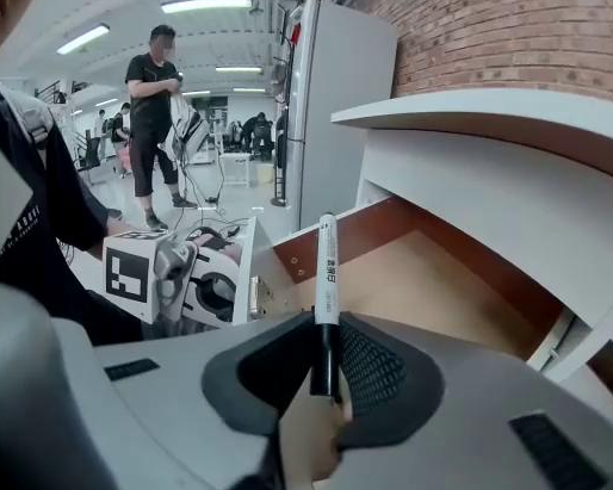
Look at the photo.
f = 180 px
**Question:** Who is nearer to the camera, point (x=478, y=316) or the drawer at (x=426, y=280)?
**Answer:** point (x=478, y=316)

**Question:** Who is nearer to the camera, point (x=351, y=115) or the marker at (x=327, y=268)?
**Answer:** the marker at (x=327, y=268)

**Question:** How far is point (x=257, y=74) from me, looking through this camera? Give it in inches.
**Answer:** 136.6 in

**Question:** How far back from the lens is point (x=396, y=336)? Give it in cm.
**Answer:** 7.5 cm

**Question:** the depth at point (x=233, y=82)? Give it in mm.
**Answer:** 3502 mm

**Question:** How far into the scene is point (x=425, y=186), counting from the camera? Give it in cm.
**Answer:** 15.8 cm

